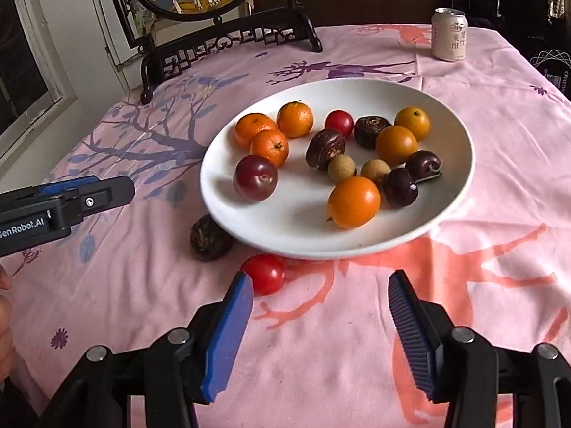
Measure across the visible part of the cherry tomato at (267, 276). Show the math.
Real span ~ 3.0 cm
Edges: (255, 255), (276, 292)
Span in the image = sqrt((276 - 255)**2 + (292 - 255)**2) = 43 px
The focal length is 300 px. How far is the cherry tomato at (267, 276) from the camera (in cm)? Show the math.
Depth = focal length * real span / span in the image = 300 * 3.0 / 43 = 20.9 cm
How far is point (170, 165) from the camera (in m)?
0.343
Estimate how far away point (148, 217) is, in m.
0.285
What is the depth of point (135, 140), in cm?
42.0
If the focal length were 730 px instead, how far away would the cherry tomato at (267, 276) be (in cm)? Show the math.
Depth = focal length * real span / span in the image = 730 * 3.0 / 43 = 50.9 cm
